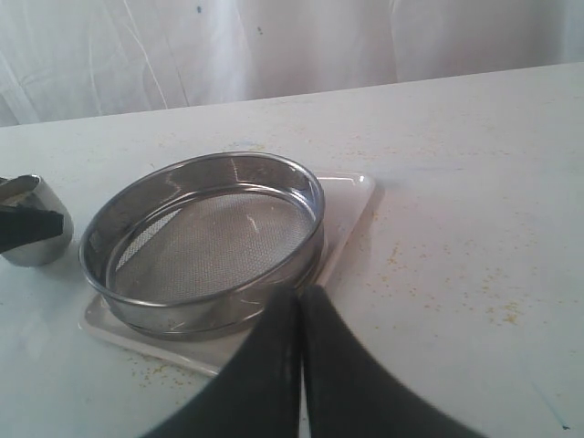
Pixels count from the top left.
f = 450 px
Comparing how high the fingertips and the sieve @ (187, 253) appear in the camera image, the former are lower.
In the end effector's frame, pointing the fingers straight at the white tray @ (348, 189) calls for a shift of 6.2 centimetres to the right and 7.9 centimetres down.
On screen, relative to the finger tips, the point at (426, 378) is lower.
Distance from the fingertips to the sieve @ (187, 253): 32.0 centimetres.
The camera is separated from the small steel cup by 43.4 centimetres.
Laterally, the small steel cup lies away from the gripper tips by 24.4 centimetres to the left.
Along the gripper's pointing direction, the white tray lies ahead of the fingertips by 34.1 centimetres.
